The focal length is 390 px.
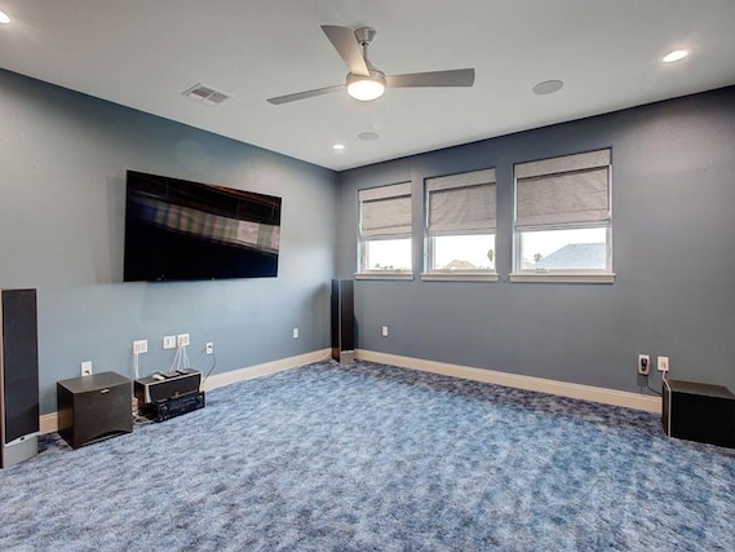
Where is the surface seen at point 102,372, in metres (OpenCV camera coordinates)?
(-2.17, 0.79, 3.11)

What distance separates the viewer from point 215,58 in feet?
8.45

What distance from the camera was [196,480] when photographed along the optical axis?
225cm

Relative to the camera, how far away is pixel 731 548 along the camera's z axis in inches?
69.9

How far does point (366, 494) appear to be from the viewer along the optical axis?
214cm

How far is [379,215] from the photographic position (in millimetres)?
5208

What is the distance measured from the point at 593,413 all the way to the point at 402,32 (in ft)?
10.7

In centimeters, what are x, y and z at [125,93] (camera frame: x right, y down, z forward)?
(-193, -146, 305)

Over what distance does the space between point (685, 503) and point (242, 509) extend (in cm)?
231

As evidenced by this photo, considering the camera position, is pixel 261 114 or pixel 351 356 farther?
pixel 351 356

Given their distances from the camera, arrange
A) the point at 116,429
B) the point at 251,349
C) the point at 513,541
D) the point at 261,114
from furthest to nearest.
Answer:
the point at 251,349 → the point at 261,114 → the point at 116,429 → the point at 513,541

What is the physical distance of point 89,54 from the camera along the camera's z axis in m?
2.50

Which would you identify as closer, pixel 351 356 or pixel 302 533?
pixel 302 533

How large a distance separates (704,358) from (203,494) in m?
3.80

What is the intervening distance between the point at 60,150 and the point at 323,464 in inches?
121

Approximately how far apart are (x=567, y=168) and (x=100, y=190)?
4209 mm

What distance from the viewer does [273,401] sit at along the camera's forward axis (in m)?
3.59

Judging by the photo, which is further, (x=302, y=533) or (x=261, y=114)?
(x=261, y=114)

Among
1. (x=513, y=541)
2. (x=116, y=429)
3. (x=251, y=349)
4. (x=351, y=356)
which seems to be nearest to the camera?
(x=513, y=541)

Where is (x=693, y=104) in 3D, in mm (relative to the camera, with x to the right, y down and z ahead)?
(2633, -1392, 3260)

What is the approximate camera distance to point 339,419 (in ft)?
10.4

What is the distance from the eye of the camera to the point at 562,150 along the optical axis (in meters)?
3.84

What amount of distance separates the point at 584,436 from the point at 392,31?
3.04m
